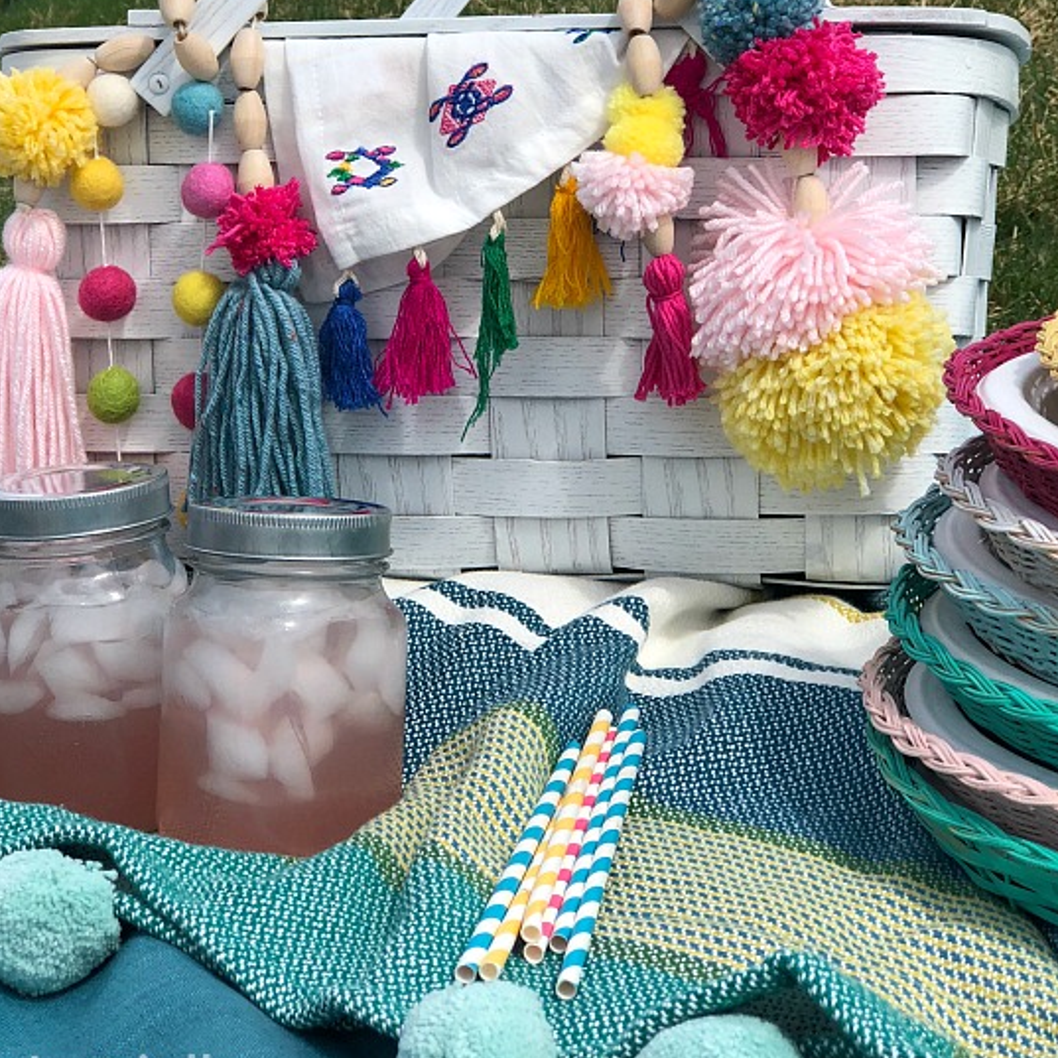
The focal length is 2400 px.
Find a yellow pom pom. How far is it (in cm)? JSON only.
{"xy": [842, 398], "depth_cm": 99.8}
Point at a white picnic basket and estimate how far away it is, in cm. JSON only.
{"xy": [566, 363], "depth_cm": 108.9}
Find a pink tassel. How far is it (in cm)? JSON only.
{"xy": [26, 353], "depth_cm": 110.6}
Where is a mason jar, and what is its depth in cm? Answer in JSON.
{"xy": [282, 676], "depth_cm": 90.2}
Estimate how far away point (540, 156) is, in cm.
106.0
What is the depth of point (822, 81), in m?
0.995
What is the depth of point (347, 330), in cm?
108.6
